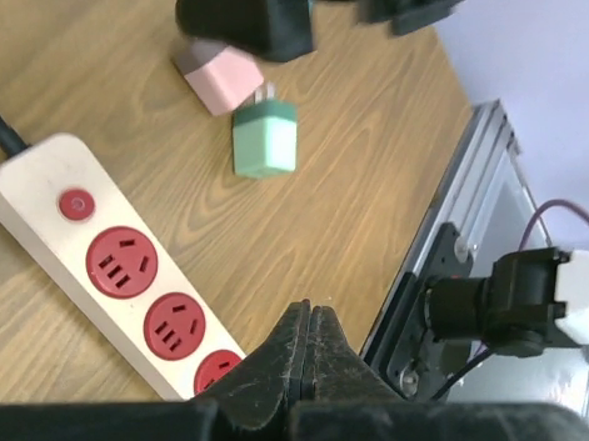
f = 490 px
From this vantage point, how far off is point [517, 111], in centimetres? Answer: 64.0 centimetres
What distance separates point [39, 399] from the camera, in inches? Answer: 9.6 inches
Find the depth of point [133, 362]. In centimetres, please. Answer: 26.7 centimetres
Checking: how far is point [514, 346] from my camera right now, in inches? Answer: 15.2 inches
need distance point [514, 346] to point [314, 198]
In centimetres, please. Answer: 20.6 centimetres
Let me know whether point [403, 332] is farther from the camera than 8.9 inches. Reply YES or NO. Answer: YES
